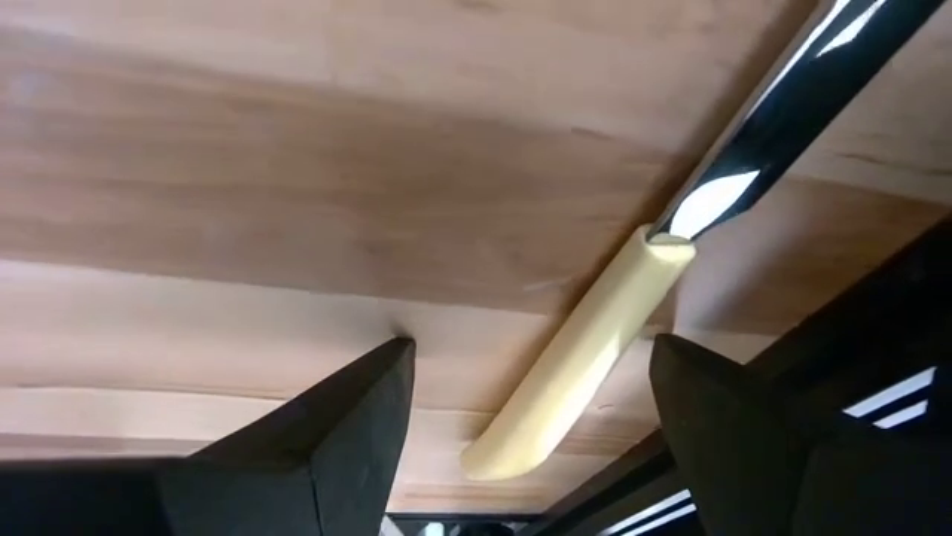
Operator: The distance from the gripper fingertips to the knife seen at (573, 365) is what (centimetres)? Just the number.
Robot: 1.5
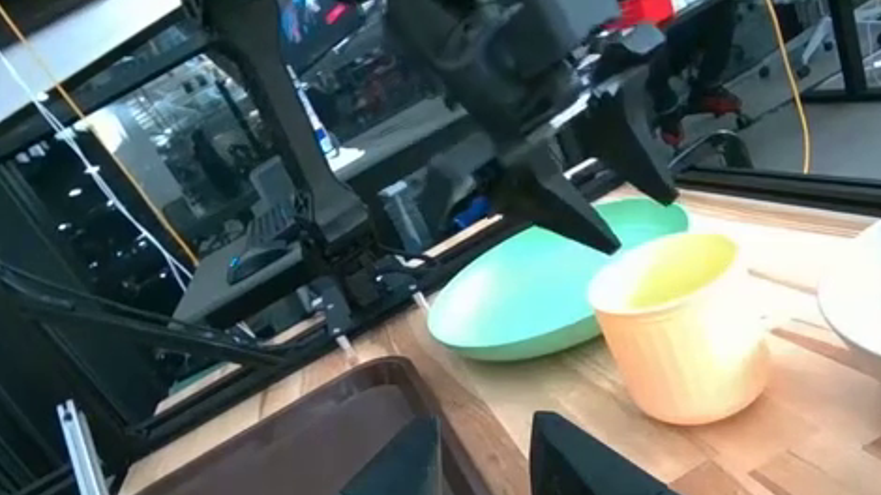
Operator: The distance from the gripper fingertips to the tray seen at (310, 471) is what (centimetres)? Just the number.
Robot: 44.3
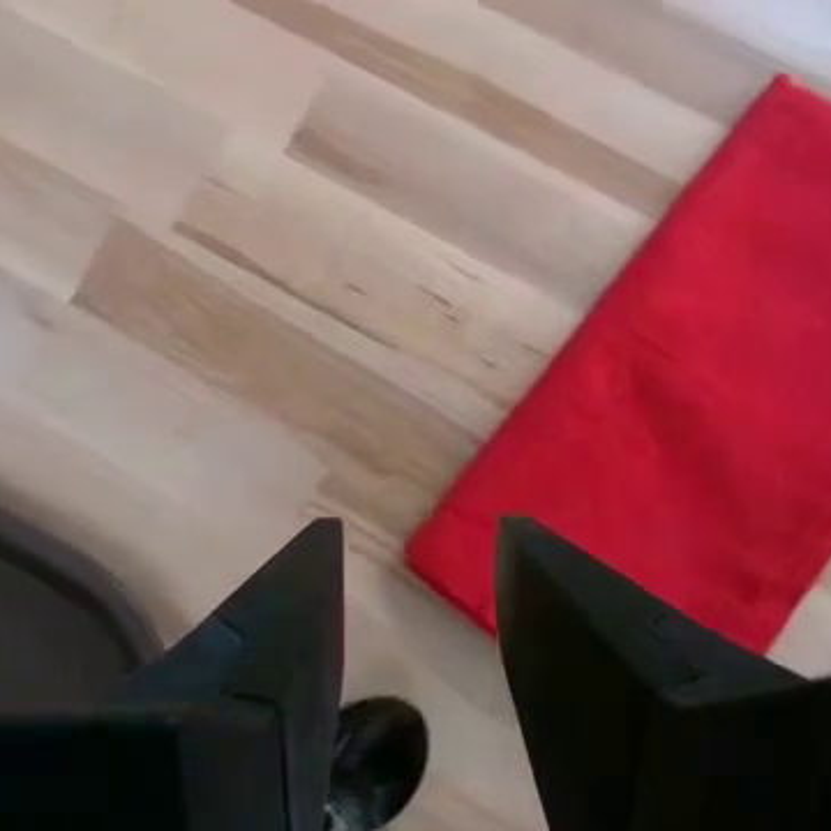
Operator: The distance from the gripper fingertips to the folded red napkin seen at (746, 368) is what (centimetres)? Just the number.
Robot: 20.2
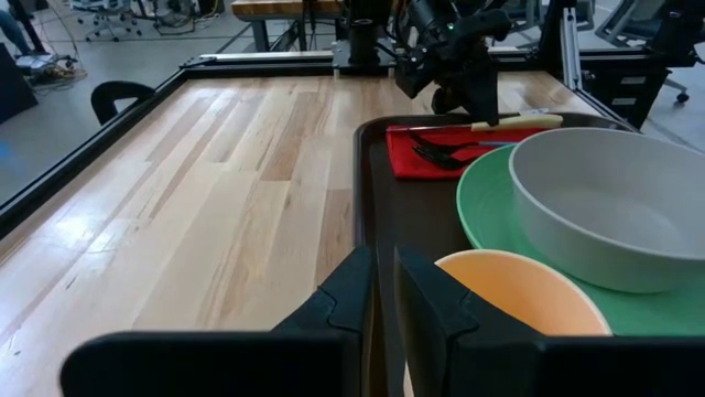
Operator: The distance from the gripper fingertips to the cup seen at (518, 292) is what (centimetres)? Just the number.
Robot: 11.8
